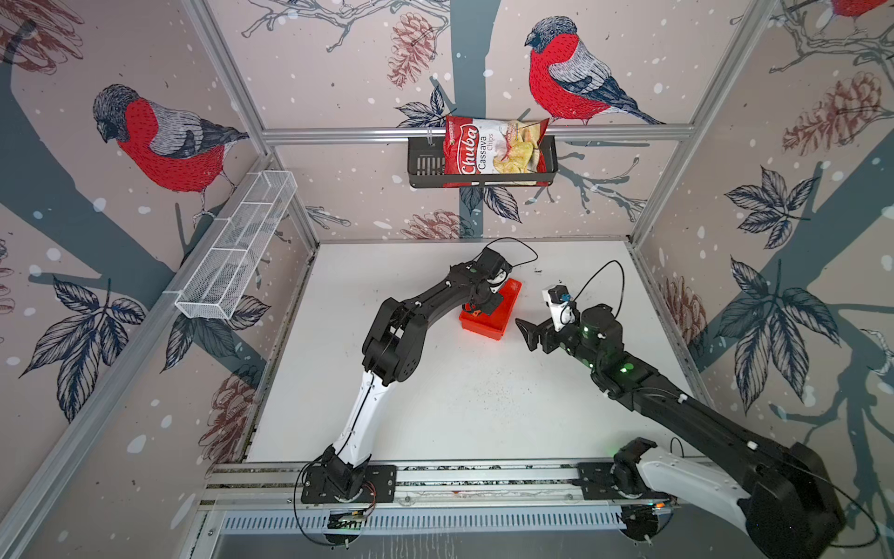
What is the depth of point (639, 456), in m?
0.646
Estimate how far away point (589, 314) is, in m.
0.627
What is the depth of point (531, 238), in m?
1.267
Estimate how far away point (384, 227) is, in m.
1.235
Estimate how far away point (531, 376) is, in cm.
91.0
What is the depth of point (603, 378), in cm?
60.2
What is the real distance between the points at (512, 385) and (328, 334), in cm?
54.7
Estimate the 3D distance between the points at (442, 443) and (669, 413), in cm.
50.2
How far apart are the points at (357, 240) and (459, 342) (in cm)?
56.8
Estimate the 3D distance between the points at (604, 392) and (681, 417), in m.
0.123
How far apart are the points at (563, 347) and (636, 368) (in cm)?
14.2
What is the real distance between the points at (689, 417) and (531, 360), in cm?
46.5
